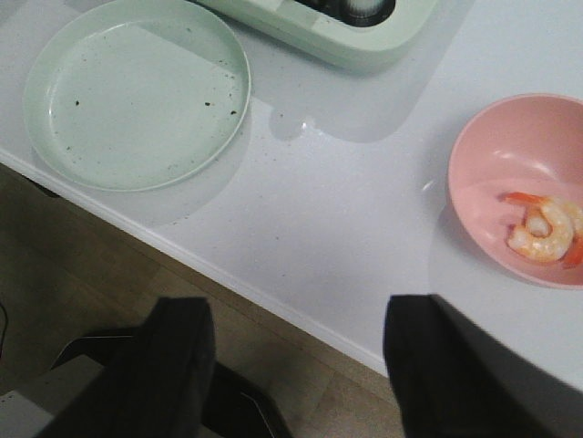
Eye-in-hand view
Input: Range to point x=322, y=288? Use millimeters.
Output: 330 mm
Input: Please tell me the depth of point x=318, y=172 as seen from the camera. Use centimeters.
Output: 36.1 cm
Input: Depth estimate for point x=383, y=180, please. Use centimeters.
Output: 35.8 cm
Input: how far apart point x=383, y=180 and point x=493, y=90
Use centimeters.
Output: 12.6 cm
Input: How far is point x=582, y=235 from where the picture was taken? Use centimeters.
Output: 32.0 cm
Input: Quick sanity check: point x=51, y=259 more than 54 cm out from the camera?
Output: Yes
